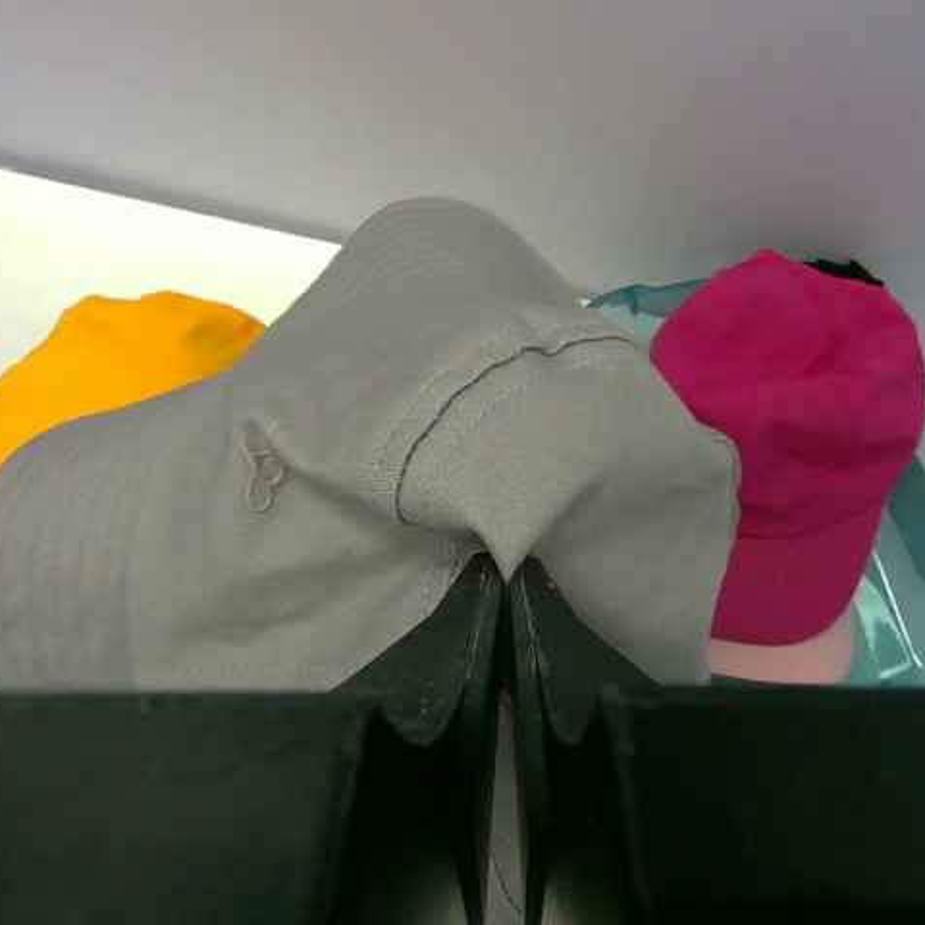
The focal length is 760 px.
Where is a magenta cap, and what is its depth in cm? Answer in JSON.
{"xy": [800, 426], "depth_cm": 42.9}
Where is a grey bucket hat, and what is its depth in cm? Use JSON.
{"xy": [340, 502], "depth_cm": 15.6}
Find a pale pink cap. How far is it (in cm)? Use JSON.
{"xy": [781, 661], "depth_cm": 48.9}
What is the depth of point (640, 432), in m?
0.152
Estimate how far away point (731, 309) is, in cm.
48.2
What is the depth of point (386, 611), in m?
0.161
